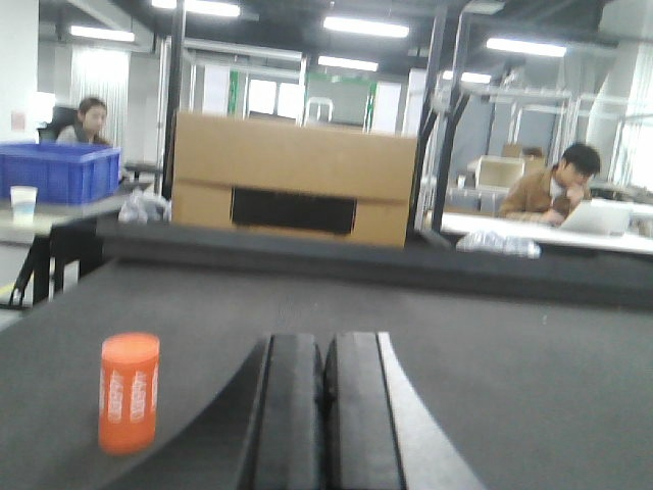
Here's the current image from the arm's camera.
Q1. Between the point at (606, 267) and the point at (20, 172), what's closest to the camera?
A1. The point at (606, 267).

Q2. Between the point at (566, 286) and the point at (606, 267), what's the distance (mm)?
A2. 83 mm.

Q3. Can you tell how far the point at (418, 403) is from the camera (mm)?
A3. 88 mm.

